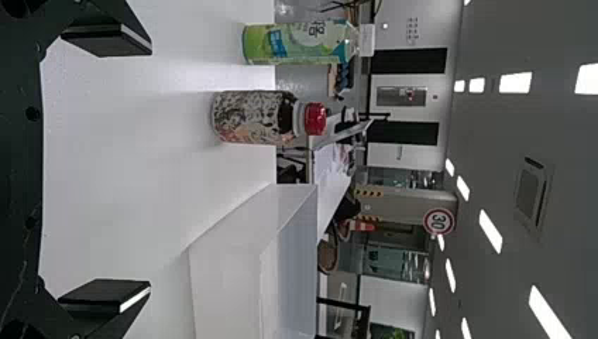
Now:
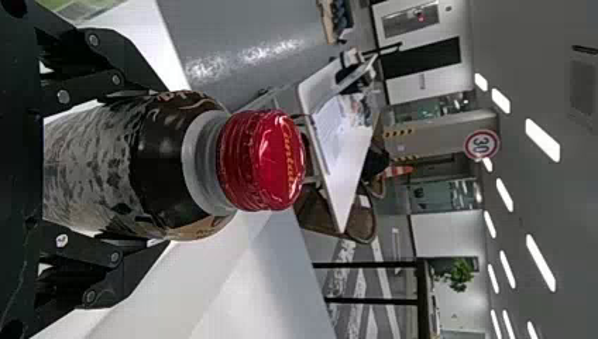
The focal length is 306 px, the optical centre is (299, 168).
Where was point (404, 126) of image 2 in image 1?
[374, 188]
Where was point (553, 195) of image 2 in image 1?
[491, 284]
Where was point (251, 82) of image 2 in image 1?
hidden
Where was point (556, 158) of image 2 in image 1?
[498, 250]
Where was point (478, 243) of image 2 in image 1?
[418, 319]
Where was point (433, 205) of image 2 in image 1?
[384, 270]
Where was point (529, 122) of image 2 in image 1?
[482, 212]
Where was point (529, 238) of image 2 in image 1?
[464, 321]
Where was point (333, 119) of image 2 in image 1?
[326, 160]
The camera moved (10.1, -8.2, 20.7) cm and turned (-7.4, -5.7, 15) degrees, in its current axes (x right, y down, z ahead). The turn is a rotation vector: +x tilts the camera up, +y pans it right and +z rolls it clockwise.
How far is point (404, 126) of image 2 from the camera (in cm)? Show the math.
In image 1: (374, 188)
Lens distortion: small
With the camera's turn undone = (374, 188) rotated by (7.4, 5.7, -15) degrees = (405, 124)
Disparity in y = 124 − 126 = -2 px, too small to triangulate
Depth by eye ≈ 829.4 cm
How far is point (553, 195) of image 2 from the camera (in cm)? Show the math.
In image 1: (491, 284)
Lens distortion: small
With the camera's turn undone = (491, 284) rotated by (7.4, 5.7, -15) degrees = (549, 189)
Disparity in y = 189 − 195 = -6 px, too small to triangulate
Depth by eye ≈ 467.9 cm
